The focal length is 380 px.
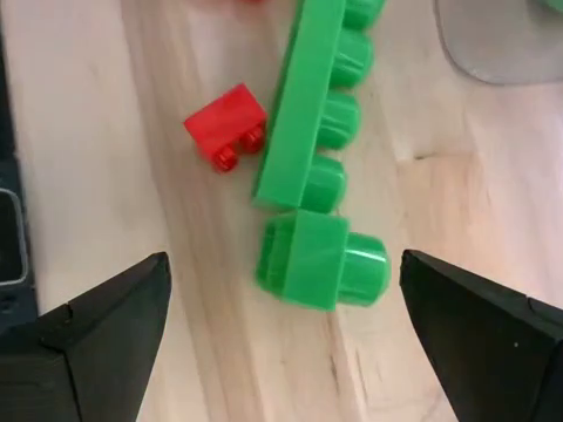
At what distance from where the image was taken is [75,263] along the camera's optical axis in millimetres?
191

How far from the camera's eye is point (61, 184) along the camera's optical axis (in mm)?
192

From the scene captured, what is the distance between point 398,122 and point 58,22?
0.19m

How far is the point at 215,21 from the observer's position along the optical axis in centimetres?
20.3

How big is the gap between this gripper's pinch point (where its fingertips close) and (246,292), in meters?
0.10

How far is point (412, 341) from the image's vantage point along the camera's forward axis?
206 millimetres

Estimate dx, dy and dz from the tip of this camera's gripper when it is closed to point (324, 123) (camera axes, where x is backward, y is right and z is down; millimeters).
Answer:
(-66, 15, -57)

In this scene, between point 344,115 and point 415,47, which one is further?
point 415,47

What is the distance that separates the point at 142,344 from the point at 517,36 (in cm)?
24.4

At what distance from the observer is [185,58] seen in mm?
200

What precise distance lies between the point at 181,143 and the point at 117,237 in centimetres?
5.9

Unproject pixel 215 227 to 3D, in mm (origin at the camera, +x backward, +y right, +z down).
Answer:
(-199, -35, 9)

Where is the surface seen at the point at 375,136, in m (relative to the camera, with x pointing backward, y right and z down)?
(-0.211, 0.051, -0.041)

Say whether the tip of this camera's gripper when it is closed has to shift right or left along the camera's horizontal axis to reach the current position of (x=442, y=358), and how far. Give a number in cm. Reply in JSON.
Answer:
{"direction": "right", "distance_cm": 3.4}

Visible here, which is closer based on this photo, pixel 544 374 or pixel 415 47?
pixel 544 374

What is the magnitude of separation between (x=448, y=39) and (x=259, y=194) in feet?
0.49

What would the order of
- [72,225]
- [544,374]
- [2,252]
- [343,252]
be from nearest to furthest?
1. [544,374]
2. [343,252]
3. [2,252]
4. [72,225]

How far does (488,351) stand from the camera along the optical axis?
2.97 inches

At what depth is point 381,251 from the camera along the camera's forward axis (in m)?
0.15

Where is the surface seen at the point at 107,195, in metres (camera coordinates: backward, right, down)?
(-0.194, -0.092, -0.008)

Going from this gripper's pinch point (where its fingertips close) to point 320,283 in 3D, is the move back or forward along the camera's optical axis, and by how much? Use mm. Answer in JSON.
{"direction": "forward", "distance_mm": 23}

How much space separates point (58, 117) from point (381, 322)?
20.3 centimetres

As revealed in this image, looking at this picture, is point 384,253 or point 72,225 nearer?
point 384,253

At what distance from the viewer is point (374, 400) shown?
20.3cm

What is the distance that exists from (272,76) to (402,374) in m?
0.17

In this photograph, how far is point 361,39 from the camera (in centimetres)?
18.6

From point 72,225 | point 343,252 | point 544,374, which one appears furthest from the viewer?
point 72,225
